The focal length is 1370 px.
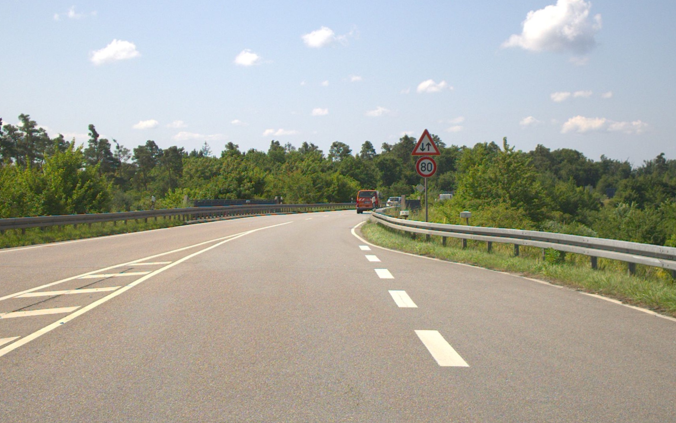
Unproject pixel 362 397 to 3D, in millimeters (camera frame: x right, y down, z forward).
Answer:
(176, 1361, 10159)

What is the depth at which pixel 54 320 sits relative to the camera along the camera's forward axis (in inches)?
621

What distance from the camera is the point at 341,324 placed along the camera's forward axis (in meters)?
15.7

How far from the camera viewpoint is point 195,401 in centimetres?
991

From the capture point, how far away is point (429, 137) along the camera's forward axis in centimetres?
3800

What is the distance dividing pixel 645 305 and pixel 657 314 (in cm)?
126

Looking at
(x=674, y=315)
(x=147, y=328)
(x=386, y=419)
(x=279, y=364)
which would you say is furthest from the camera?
(x=674, y=315)

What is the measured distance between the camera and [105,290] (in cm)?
2035

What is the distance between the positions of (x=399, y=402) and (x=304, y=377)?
141 centimetres

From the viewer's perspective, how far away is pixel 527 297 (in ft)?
64.9

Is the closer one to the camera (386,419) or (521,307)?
(386,419)

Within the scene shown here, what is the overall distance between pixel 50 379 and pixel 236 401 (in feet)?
5.90

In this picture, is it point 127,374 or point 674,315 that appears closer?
point 127,374

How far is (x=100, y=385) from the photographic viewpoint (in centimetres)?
1073

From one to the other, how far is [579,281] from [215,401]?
13688mm

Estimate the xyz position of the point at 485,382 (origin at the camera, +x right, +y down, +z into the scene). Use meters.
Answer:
(1.18, 1.36, 11.00)

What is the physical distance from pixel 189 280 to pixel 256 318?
6.63 meters

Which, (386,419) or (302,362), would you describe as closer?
(386,419)

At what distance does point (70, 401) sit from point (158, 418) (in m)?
1.01

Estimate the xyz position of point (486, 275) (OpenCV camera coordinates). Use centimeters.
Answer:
(270, 116, 2513)

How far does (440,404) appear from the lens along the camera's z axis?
9813mm

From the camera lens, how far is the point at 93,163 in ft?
230

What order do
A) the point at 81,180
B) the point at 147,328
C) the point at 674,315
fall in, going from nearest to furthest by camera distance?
the point at 147,328
the point at 674,315
the point at 81,180
